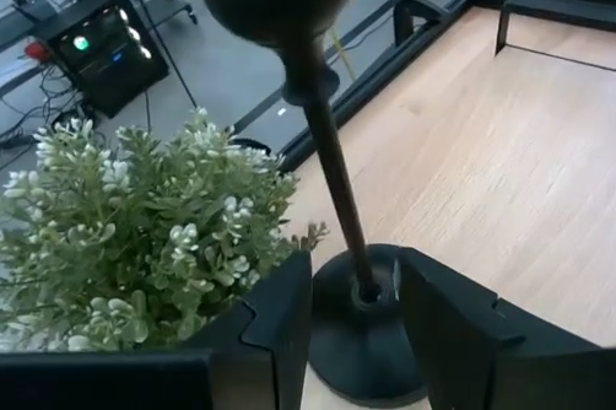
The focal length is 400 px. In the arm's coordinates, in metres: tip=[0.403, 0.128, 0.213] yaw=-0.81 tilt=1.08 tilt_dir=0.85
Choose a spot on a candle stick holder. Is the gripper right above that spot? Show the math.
Candle stick holder: at (341, 212)
Where the gripper would land: (350, 262)
Gap right in the image: about -0.001 m
Gap up in the image: about 0.009 m
Image right, in the arm's axes = (cos(yaw), sin(yaw)) = (cos(-0.81), sin(-0.81)) = (0.689, -0.724)
Image up, in the arm's axes = (-sin(yaw), cos(yaw)) = (0.724, 0.689)
Move = gap right * image right + gap up * image up = -0.001 * (0.689, -0.724) + 0.009 * (0.724, 0.689) = (0.006, 0.007) m
Goal = tip + move = (0.403, 0.128) + (0.006, 0.007) = (0.409, 0.135) m
Distance to move = sqrt(0.006^2 + 0.007^2) = 0.009 m
Lined up (within 0.02 m)? 0.009 < 0.02, so yes
